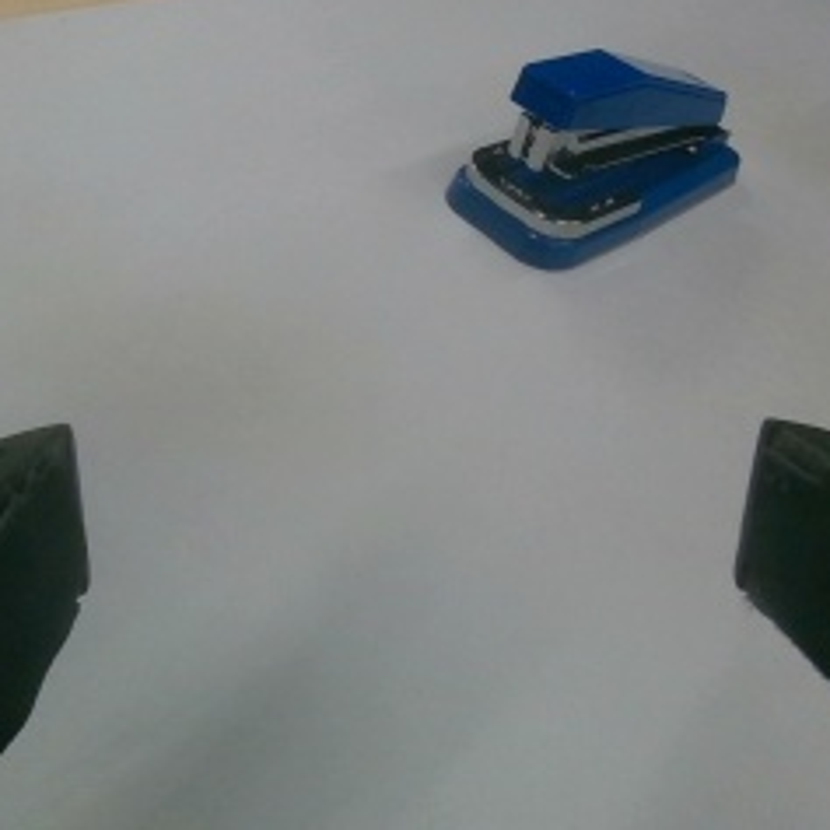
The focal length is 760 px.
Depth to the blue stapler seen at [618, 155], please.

27.2 cm

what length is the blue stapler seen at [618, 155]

10.8 cm

